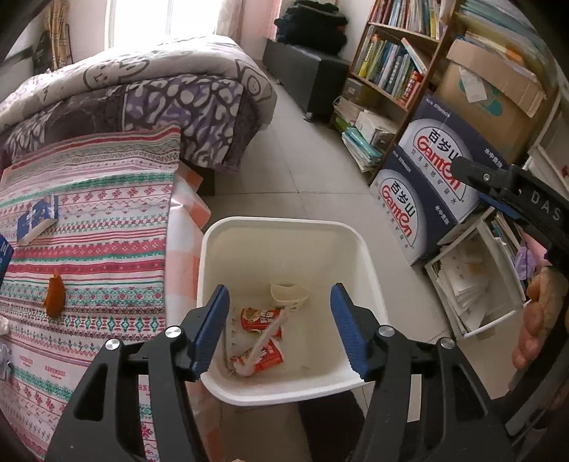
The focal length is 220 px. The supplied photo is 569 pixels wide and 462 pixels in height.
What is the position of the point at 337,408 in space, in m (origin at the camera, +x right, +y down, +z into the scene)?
(0.113, 0.341, 0.321)

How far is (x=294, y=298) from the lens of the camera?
443mm

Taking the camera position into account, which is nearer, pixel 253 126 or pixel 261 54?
pixel 253 126

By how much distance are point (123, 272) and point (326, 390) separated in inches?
10.10

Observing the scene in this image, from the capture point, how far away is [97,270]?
0.640 feet

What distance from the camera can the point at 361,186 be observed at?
842 millimetres

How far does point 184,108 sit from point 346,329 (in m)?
0.48

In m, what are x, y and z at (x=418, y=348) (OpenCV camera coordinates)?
(0.054, 0.044, 0.064)

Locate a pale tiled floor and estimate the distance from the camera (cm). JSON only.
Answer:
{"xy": [285, 170], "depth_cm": 79.3}

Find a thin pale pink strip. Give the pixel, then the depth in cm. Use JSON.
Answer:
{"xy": [263, 341], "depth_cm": 39.9}

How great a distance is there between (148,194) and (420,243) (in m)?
0.73

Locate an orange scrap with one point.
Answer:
(54, 296)

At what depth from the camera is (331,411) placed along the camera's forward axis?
318 millimetres

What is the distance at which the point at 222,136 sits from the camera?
43.2 cm

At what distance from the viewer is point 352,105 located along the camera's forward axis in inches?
34.01

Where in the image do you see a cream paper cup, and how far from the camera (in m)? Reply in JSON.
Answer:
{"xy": [288, 295], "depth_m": 0.442}

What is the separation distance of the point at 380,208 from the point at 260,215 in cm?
46.7

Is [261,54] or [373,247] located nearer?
[373,247]

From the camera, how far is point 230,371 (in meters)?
0.37

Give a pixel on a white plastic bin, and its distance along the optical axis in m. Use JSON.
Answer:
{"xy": [359, 248], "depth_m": 0.304}

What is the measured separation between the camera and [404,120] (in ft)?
1.98

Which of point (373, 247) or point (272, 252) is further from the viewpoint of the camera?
point (373, 247)
